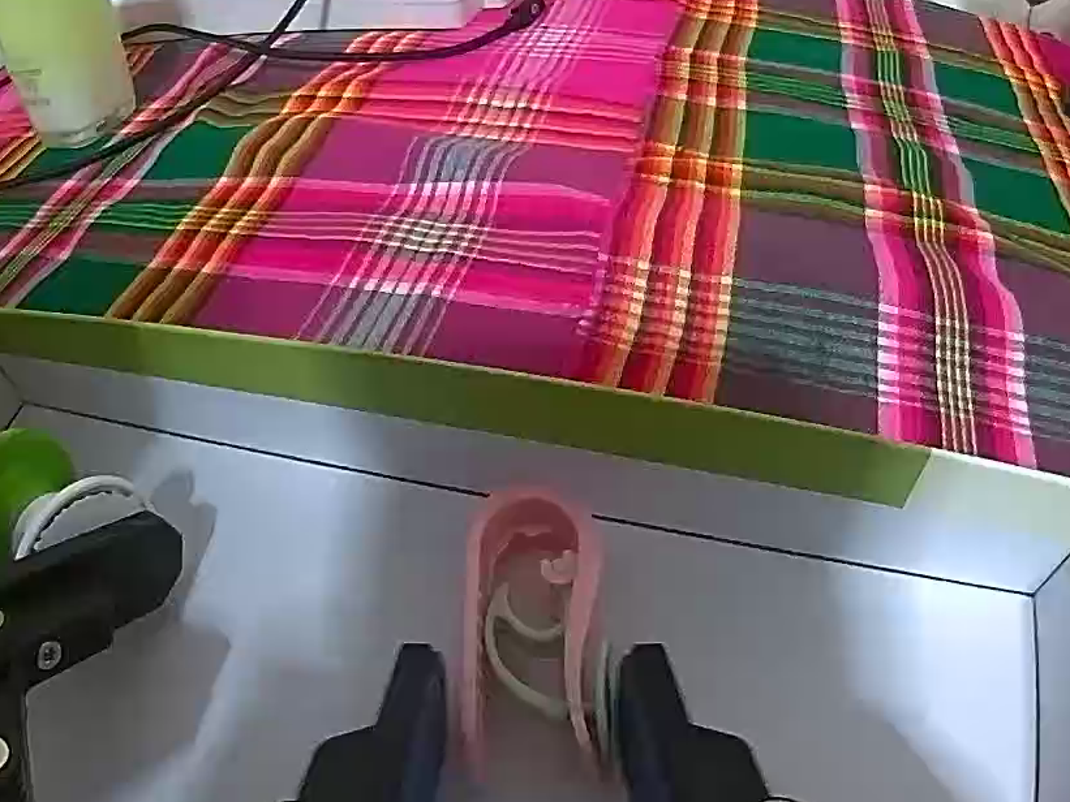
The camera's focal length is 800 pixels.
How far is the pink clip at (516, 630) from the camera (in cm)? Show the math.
Actual size: about 2.0 cm
Edge pixels: (463, 632), (597, 629)
Size in pixels = sqrt((597 - 463)^2 + (632 - 629)^2) = 134 px
Distance = focal length * actual size / size in pixels = 800 * 2.0 / 134 = 11.9 cm
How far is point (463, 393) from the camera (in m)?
0.129
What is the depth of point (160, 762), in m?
0.123
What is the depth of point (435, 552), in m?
0.145
